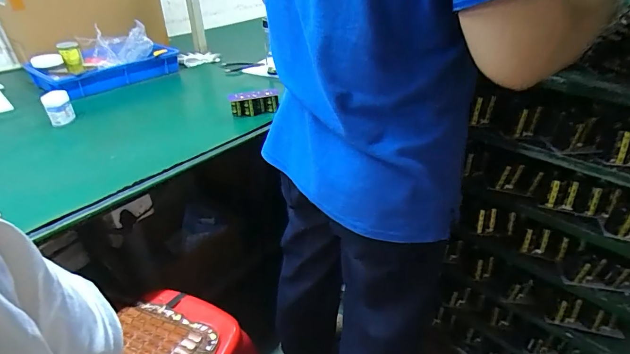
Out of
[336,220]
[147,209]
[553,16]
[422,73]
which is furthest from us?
[147,209]

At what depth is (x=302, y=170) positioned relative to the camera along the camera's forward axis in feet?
2.04

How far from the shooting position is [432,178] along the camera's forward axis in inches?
20.67

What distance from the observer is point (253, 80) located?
55.57 inches

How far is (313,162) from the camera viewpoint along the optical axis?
1.942 ft

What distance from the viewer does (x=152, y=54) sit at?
138.9 centimetres

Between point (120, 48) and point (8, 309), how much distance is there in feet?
4.81

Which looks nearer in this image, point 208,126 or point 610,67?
point 610,67

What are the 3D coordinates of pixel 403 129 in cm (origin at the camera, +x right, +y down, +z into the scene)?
(11.6, -6.3, 48.8)

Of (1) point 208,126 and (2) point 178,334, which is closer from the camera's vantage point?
(2) point 178,334

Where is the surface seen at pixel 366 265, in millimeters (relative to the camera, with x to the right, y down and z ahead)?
(89, 153, 646)

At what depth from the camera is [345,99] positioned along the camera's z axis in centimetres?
48.5

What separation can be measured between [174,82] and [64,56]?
0.40m

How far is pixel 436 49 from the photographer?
1.481 feet

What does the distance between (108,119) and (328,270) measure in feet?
2.82

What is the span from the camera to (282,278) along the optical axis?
0.97 m

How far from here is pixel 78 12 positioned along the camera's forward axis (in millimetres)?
1424

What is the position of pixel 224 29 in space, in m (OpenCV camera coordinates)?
(-0.550, -0.900, 2.272)

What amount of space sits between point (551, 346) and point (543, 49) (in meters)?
0.74

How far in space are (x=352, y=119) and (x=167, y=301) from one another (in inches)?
24.38

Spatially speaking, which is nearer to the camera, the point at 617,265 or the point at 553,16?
the point at 553,16

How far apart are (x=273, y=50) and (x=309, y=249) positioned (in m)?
0.44

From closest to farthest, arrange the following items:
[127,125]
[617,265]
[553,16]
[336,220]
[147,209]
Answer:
[553,16]
[336,220]
[617,265]
[147,209]
[127,125]
